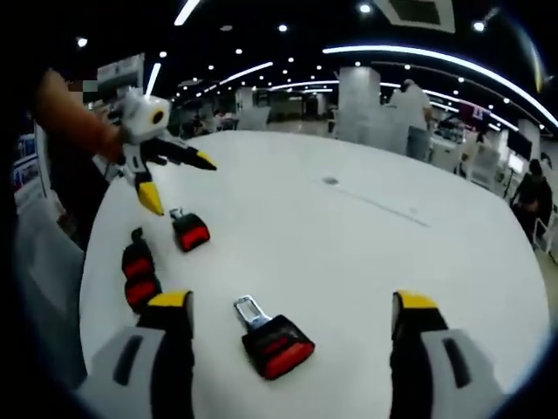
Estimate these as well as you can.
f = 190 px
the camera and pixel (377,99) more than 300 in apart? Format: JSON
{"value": false}
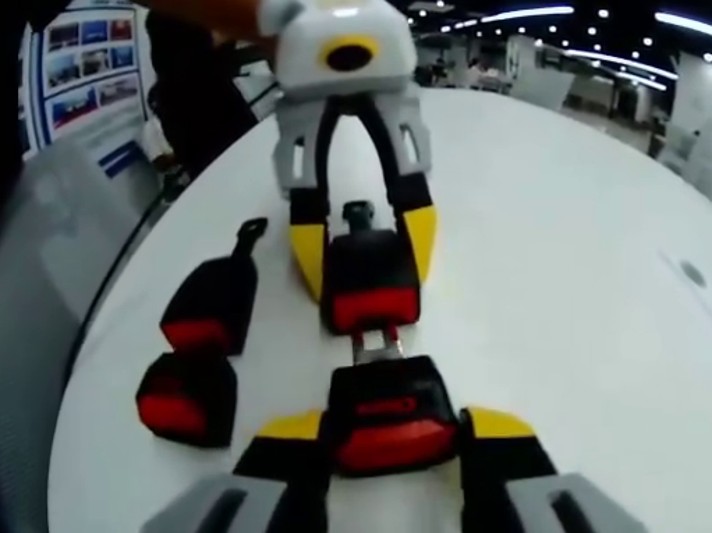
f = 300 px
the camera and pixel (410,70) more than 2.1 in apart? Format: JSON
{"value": true}
